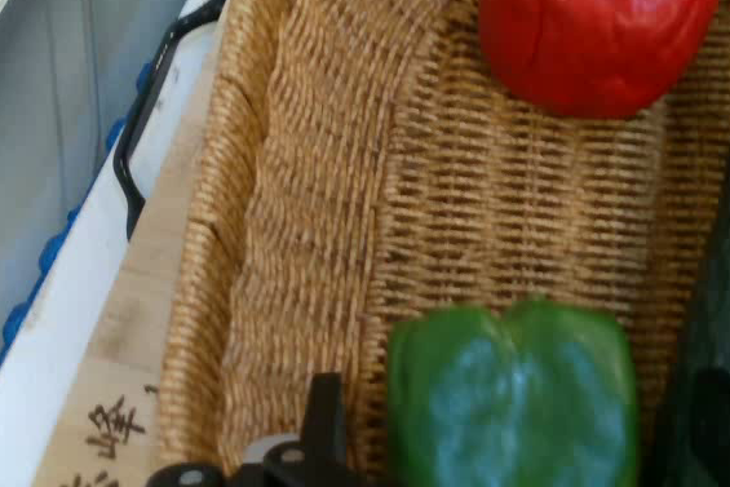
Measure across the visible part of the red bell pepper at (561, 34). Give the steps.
Actual size ≈ 7.1 cm
Opposite edges: (479, 34), (706, 34)
Apparent size = 706 - 479 = 227 px
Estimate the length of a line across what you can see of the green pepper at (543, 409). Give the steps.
Actual size ≈ 7.1 cm
Opposite edges: (388, 420), (636, 403)
Apparent size = √((636 - 388)² + (420 - 403)²) = 249 px
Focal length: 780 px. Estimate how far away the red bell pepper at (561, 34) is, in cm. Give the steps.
Depth = focal length · actual size / apparent size = 780 · 7.1 / 227 = 24.4 cm
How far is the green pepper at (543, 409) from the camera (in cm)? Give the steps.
Depth = focal length · actual size / apparent size = 780 · 7.1 / 249 = 22.2 cm
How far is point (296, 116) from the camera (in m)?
0.26
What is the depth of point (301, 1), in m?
0.26
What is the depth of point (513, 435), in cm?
21.7
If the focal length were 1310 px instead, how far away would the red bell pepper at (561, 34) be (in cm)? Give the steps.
Depth = focal length · actual size / apparent size = 1310 · 7.1 / 227 = 41.0 cm
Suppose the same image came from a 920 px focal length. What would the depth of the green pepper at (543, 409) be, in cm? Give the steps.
Depth = focal length · actual size / apparent size = 920 · 7.1 / 249 = 26.2 cm
